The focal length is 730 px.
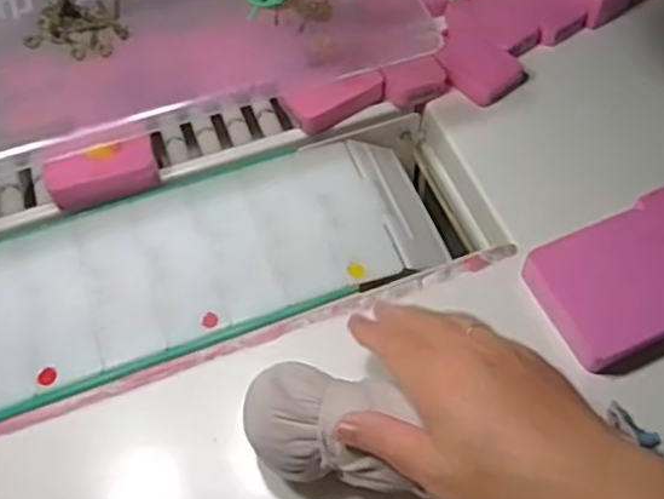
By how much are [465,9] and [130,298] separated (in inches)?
13.64

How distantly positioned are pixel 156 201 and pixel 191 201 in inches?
0.96

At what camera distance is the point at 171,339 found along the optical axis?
0.447 m

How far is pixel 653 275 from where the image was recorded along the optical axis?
1.448 ft

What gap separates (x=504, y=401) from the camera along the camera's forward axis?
313 mm

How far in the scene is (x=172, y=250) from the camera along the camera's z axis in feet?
1.552

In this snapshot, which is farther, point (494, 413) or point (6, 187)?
point (6, 187)

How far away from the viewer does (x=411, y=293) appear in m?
0.469

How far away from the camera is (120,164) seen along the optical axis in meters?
0.500

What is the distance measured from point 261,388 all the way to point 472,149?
0.260m

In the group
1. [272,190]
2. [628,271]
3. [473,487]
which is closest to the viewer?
[473,487]

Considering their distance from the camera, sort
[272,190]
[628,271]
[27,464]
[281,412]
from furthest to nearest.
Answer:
[27,464] → [272,190] → [628,271] → [281,412]

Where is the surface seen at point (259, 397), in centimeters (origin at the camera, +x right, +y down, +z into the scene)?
(-3.6, 7.5, 38.3)

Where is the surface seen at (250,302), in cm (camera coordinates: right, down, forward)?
(-4.9, 3.1, 45.6)

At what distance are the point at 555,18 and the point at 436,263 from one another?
0.242 m

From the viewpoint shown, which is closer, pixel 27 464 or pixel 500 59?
pixel 500 59

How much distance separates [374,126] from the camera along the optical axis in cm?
54.3

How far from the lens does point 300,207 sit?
1.598 ft

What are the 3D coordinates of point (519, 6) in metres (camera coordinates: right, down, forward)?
(0.153, -0.197, 0.572)

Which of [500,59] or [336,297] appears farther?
[500,59]

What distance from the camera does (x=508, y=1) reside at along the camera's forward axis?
0.577 metres

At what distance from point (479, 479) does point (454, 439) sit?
0.019m

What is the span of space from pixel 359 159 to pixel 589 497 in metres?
0.292
